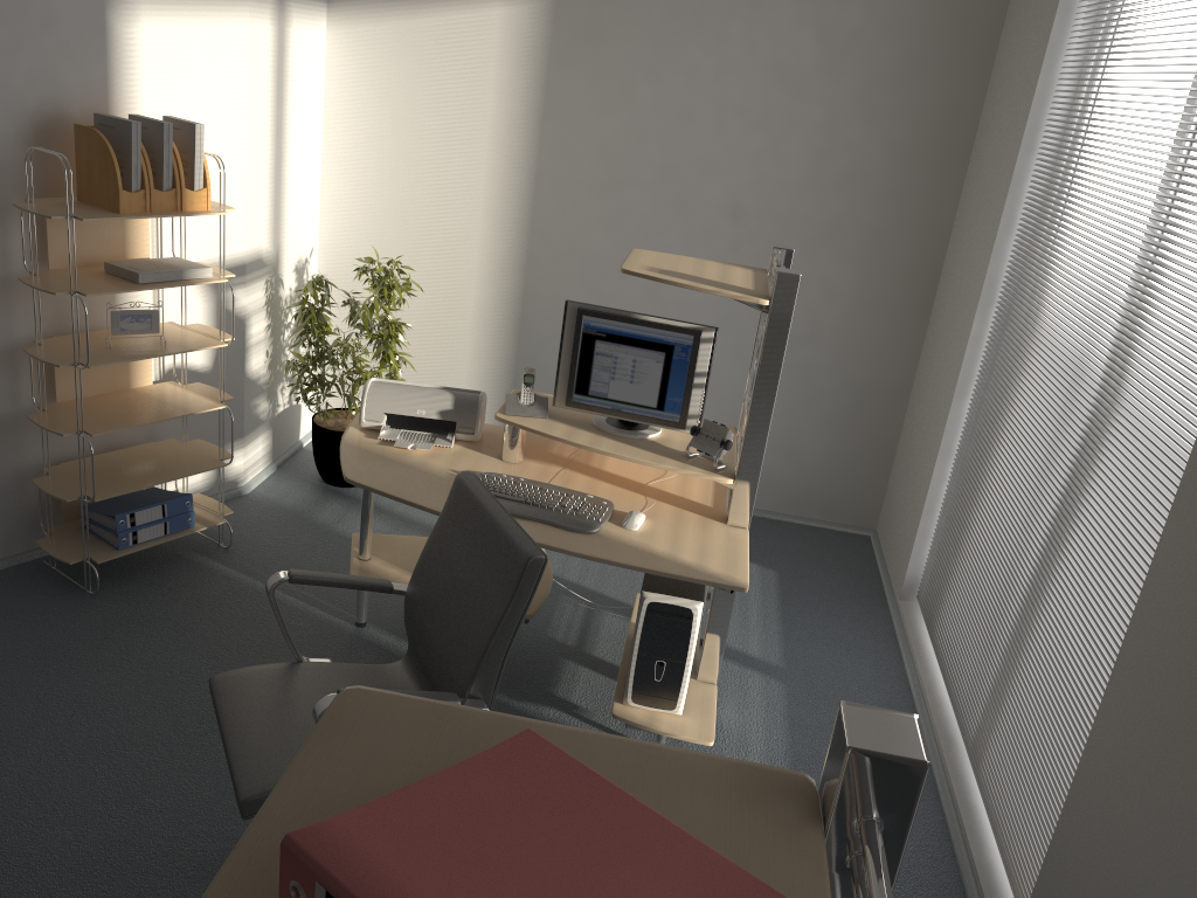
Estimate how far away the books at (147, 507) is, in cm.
402.9
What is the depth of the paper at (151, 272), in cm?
378.4
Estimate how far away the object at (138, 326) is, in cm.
376.3
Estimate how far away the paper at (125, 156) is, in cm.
354.7
